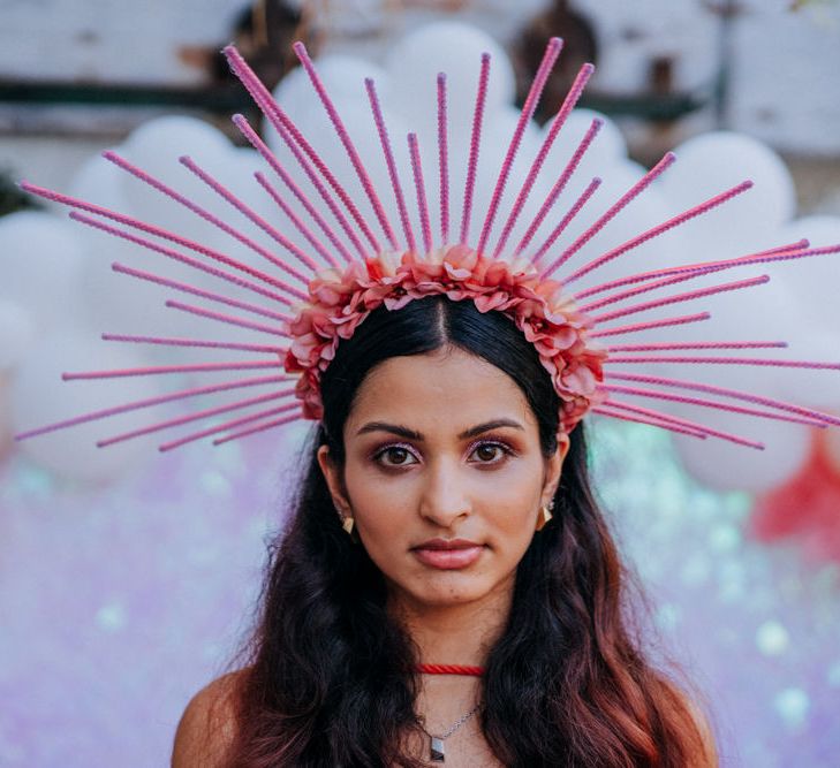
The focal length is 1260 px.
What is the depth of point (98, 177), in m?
2.988
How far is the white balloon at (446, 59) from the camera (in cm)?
273.0
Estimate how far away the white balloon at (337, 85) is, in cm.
280.3
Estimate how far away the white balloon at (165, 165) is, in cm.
286.1
